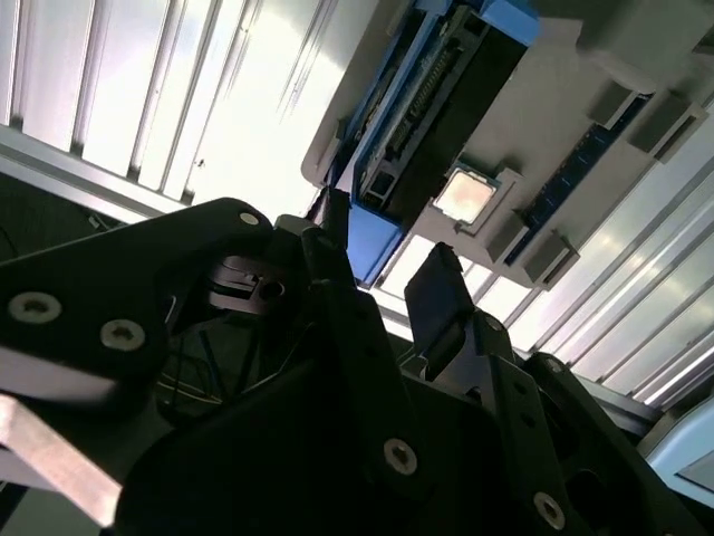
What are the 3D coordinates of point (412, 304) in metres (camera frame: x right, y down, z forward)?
(0.019, 0.014, 0.152)

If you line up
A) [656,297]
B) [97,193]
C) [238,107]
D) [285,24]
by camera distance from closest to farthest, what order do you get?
[285,24] < [238,107] < [97,193] < [656,297]

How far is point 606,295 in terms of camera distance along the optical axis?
36.4cm

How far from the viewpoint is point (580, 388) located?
0.116 metres

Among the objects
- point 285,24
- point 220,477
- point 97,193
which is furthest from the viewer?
point 97,193

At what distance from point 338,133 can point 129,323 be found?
231mm

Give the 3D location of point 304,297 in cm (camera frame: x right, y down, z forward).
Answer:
(-1.2, 0.8, 10.7)

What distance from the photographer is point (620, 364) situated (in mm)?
404

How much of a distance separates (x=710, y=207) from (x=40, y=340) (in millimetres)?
405

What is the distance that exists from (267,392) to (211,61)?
26.1cm

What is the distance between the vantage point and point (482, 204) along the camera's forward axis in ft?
0.988

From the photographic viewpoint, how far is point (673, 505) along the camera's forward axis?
0.288 ft

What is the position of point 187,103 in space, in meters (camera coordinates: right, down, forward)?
(-0.110, -0.106, 0.289)

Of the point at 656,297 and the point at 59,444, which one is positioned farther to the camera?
the point at 656,297

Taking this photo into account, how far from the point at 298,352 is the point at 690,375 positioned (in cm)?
46.1

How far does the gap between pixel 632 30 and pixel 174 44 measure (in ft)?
0.813

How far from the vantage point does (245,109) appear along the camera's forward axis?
0.291 metres

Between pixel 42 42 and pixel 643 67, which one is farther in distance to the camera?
pixel 42 42

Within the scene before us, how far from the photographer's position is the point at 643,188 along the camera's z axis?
0.314 m

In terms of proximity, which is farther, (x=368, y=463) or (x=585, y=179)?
(x=585, y=179)

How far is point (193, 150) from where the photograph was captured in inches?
12.07

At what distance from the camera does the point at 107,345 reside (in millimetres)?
64

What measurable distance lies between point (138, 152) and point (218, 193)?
0.060 m
